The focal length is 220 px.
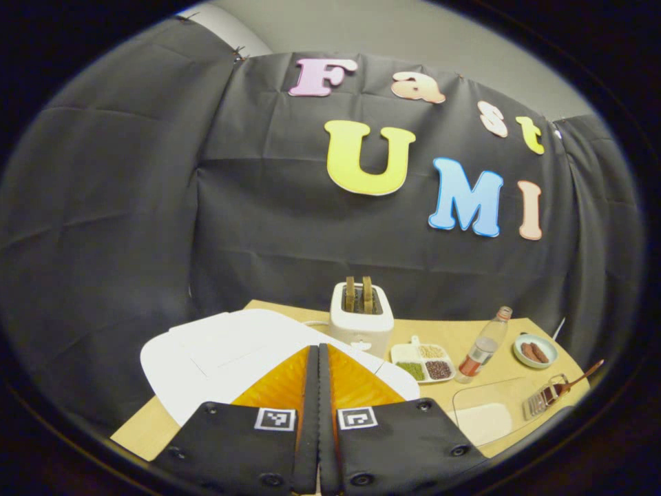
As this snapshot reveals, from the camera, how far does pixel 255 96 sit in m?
0.683

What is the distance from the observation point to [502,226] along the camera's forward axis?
0.706m

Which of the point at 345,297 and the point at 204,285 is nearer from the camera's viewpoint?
the point at 345,297

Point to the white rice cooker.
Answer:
[213,358]

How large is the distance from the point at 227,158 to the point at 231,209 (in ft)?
0.759

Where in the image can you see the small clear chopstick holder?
(540, 399)

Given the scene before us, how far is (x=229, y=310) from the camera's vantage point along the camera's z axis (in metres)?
0.801

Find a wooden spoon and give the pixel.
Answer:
(580, 377)

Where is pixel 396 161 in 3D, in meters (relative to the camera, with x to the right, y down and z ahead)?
(0.244, -0.360, 0.726)

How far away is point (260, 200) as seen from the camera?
0.745 metres

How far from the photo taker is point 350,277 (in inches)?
21.71

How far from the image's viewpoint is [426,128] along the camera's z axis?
699mm

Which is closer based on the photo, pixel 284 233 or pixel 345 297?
pixel 345 297

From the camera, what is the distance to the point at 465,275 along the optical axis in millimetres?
746

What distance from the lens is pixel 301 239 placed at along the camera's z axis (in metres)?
0.766

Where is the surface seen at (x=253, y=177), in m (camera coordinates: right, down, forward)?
(-0.281, -0.296, 0.733)

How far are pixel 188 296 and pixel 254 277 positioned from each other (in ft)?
1.035

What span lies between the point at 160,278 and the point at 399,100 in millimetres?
1225

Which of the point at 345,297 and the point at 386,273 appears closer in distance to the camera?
the point at 345,297

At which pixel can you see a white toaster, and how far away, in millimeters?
[361,319], 406 millimeters

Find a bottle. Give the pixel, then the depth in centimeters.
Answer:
(483,344), 32.5 centimeters

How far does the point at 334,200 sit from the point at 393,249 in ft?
0.941
